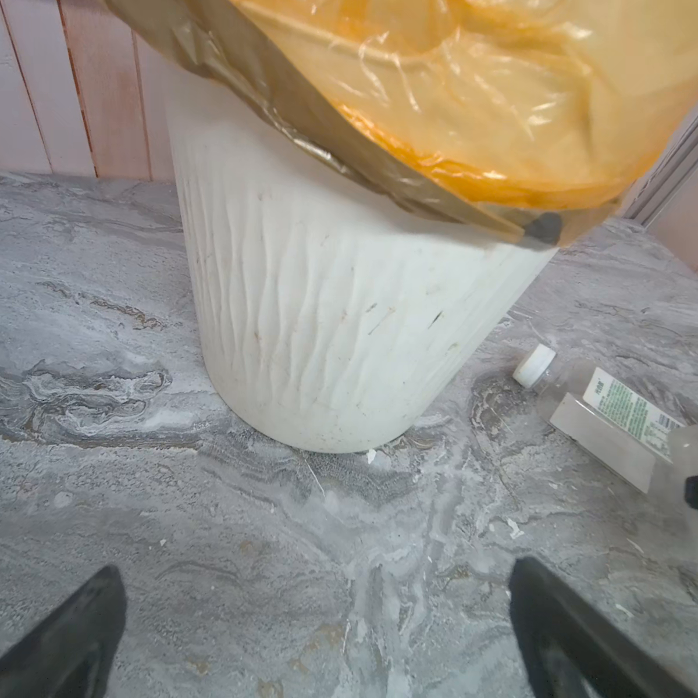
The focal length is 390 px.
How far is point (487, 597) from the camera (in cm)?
26.4
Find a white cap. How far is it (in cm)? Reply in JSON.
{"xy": [536, 362], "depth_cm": 36.0}
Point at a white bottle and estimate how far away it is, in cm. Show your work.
Pixel: (586, 403)
Edges: (574, 440), (616, 379)
Apparent size = √((616 − 574)² + (440 − 379)²) = 74 px
Real size ≈ 6.4 cm
Distance from the camera = focal length × real size ÷ apparent size = 390 × 6.4 ÷ 74 = 33.7 cm
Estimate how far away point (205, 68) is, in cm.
12.1
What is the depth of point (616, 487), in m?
0.34
